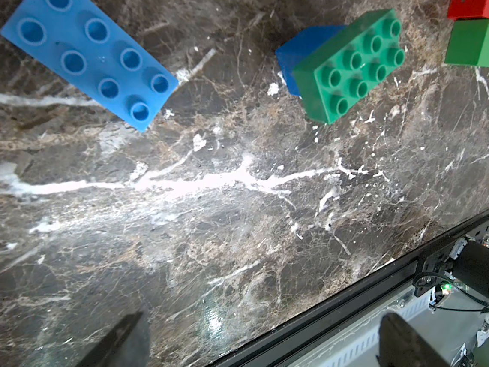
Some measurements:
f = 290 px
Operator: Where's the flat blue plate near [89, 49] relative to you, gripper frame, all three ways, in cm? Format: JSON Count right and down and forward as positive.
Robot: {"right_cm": -7.4, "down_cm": -7.4, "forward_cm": 7.1}
